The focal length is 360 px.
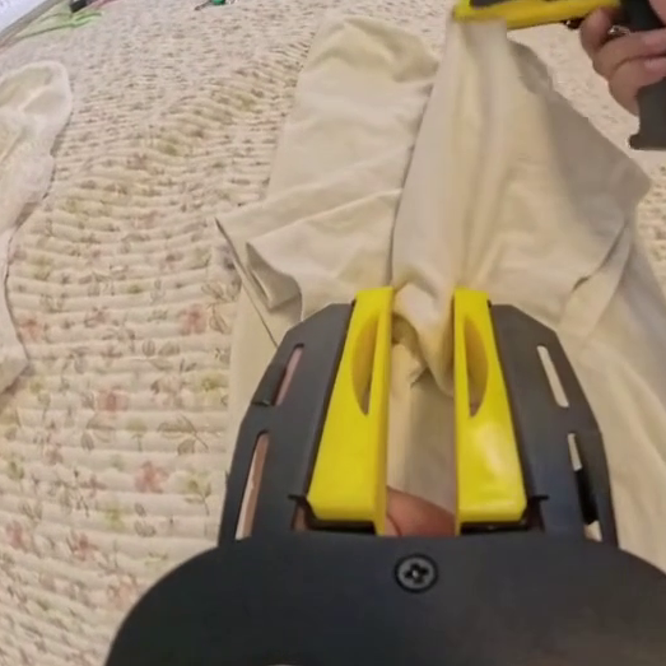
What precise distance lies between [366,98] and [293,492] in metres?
0.28

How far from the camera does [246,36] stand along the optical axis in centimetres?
34.2

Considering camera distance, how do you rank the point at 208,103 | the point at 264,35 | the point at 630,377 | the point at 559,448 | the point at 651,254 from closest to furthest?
1. the point at 559,448
2. the point at 630,377
3. the point at 651,254
4. the point at 208,103
5. the point at 264,35

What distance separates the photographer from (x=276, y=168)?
0.22m

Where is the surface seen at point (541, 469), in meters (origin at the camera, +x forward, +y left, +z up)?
(0.062, -0.040, -0.029)

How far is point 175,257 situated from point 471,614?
20.7 cm

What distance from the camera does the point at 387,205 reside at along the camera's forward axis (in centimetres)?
18.5

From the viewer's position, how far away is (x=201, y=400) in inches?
6.36

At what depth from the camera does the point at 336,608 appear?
1.85 inches

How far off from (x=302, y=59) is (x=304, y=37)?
42 millimetres

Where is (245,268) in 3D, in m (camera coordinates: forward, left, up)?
(0.181, 0.045, 0.032)

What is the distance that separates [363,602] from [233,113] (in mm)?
309

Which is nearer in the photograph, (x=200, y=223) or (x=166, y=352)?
(x=166, y=352)

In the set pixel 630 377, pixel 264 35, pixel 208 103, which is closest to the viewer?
pixel 630 377

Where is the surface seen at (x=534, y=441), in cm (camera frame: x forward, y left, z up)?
(6.7, -4.1, -2.4)

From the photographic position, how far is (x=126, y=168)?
219 mm

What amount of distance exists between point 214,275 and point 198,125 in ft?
0.47

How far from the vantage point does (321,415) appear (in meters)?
0.08

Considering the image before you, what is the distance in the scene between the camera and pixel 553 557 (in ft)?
0.14

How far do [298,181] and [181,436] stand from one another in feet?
0.51

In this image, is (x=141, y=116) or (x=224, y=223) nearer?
(x=224, y=223)

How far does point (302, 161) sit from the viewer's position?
22.0cm

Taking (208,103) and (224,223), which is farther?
(208,103)
